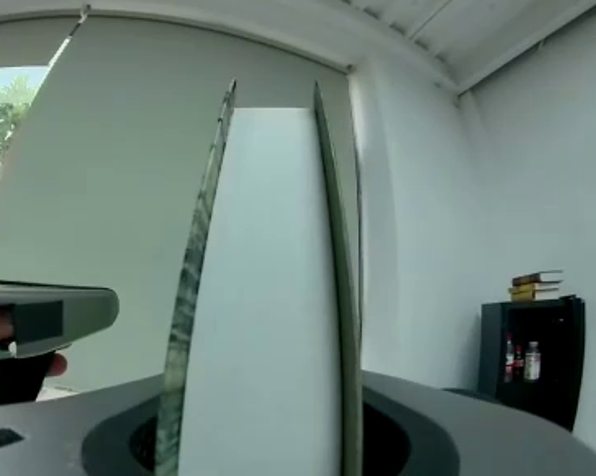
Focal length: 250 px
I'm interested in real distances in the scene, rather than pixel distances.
the spot at (x=130, y=123) to the spot at (x=158, y=31) straight line - 0.7 m
straight-line distance the spot at (x=66, y=66) to the spot at (x=361, y=177) - 1.8 m
nearest to cam (the spot at (x=130, y=123)|the spot at (x=230, y=35)) - the spot at (x=130, y=123)
camera-to-spot at (x=369, y=208) distance - 1.3 m
nearer the camera, the spot at (x=158, y=31) or the spot at (x=66, y=66) - the spot at (x=66, y=66)
the spot at (x=361, y=177) depth - 1.4 m
the spot at (x=385, y=71) depth - 1.5 m
